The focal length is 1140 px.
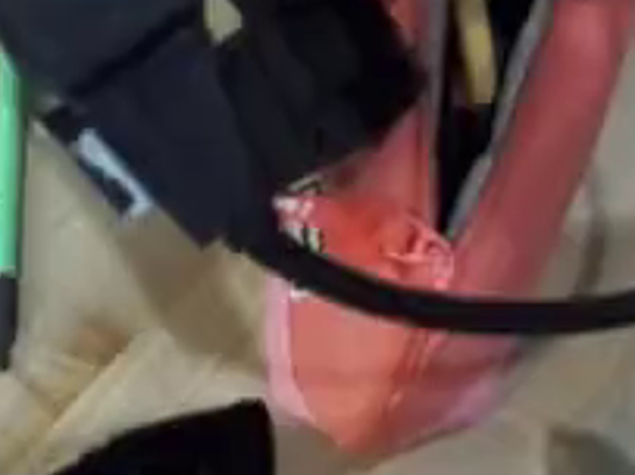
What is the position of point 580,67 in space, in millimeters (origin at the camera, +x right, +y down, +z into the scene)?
(76, -49, 340)

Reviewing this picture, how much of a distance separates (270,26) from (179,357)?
0.504 feet

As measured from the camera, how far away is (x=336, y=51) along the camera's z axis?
0.276 meters

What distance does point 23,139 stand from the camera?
15.81 inches

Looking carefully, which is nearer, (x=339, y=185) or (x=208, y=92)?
(x=208, y=92)

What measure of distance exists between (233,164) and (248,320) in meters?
0.249

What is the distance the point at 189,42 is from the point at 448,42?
0.244 metres

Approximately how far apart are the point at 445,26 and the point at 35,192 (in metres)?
0.151

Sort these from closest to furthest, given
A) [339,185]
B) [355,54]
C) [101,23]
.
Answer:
[101,23] → [355,54] → [339,185]

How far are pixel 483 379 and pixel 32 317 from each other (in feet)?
0.508

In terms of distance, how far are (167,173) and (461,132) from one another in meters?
0.218

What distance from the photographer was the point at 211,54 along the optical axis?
14.7cm

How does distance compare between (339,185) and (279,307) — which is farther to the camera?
(279,307)

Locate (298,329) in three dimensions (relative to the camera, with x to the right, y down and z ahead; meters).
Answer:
(-0.006, 0.029, 0.359)

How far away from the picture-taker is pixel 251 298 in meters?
0.397

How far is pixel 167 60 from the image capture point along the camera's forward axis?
14.5 centimetres

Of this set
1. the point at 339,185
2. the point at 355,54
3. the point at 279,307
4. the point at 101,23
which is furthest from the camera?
the point at 279,307

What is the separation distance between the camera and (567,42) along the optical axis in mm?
339

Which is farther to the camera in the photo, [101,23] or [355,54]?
[355,54]

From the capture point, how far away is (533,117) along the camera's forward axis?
33.4 cm

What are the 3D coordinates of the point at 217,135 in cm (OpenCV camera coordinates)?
(-1.3, -1.3, 14.8)

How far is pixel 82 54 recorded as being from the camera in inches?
5.53

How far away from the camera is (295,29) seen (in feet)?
0.899
